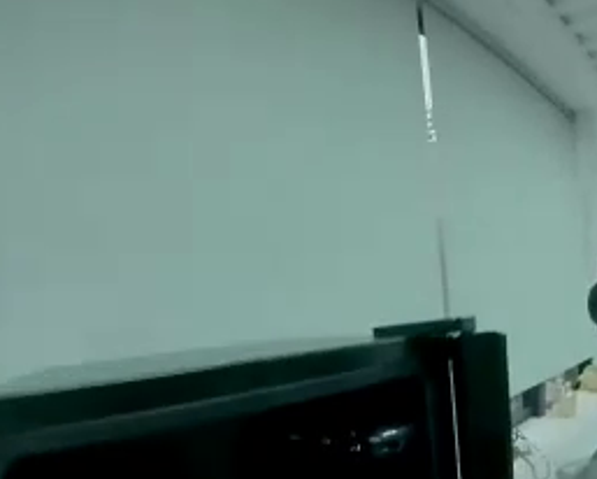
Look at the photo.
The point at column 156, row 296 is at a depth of 0.78 m.
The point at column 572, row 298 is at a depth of 1.71 m.
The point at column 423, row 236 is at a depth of 1.17 m.
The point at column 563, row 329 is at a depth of 1.60 m.
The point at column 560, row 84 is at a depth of 1.94 m.
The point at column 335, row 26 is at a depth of 1.17 m.
